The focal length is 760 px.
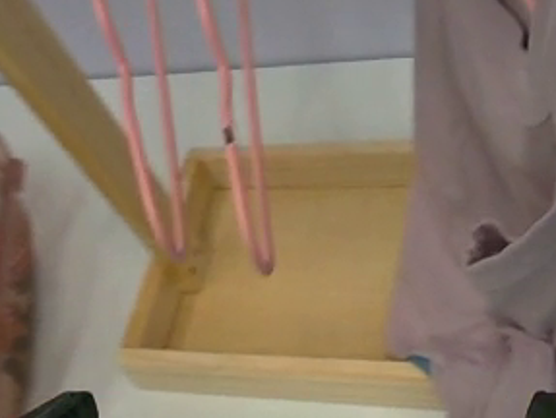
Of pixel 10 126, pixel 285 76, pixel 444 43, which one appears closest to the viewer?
pixel 444 43

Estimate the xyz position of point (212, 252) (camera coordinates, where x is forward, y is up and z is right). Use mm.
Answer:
(732, -43, -62)

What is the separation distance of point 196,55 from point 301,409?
46.3 centimetres

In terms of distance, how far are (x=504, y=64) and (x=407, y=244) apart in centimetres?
24.5

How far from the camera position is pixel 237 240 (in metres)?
0.733

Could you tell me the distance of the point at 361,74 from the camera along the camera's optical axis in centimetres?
83.5

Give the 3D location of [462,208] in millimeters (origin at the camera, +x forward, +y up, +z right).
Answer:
(552, 0, 134)

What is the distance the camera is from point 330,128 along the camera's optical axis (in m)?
0.798

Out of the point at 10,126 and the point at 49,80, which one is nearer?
the point at 49,80

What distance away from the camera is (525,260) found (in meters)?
0.352

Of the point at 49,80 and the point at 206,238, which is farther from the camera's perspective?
the point at 206,238

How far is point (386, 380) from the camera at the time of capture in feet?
1.806

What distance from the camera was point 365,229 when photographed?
0.698 metres

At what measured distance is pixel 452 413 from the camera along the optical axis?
1.726 feet

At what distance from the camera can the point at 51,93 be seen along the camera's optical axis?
510 millimetres

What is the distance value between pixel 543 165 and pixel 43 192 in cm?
64.0

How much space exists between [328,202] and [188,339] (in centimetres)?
18.5

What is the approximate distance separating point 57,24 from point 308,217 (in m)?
0.402

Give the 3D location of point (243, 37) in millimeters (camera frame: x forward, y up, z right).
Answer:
(848, 181, -36)

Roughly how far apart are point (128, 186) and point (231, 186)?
18.4 cm

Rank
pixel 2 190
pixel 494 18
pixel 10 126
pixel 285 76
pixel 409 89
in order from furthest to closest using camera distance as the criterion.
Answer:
pixel 10 126 → pixel 285 76 → pixel 409 89 → pixel 2 190 → pixel 494 18

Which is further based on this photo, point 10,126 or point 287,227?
point 10,126

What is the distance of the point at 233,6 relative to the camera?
0.832 metres
